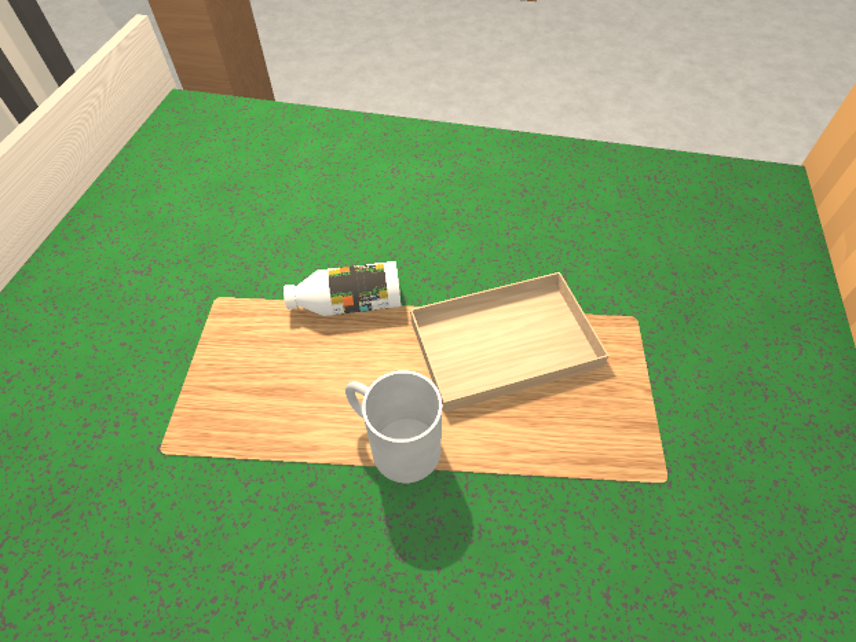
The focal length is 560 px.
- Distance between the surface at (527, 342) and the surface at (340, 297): 23.9 cm
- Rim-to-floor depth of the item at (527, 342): 2.4 cm
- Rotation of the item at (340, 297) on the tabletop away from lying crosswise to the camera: 9°
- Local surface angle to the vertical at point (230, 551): 90°
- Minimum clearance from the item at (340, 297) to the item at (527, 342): 1.5 cm
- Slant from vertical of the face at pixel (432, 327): 90°
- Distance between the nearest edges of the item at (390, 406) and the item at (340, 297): 13.3 cm
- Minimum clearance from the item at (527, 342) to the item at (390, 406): 2.3 cm
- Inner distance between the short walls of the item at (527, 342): 20.1 cm
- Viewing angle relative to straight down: 36°
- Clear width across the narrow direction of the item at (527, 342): 13.2 cm
